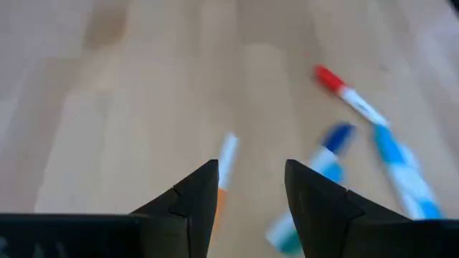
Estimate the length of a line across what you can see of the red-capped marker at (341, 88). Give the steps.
True span ≈ 9.1 cm
Opposite edges: (315, 69), (388, 124)
Span in the image = √((388 − 315)² + (124 − 69)²) = 91 px
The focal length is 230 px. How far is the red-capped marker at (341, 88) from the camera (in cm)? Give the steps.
Depth = focal length × true span ÷ span in the image = 230 × 9.1 ÷ 91 = 23.0 cm
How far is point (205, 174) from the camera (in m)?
0.086
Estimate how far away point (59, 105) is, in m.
0.243
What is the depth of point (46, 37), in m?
0.286
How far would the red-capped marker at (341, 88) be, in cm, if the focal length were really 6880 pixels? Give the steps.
Depth = focal length × true span ÷ span in the image = 6880 × 9.1 ÷ 91 = 688.0 cm
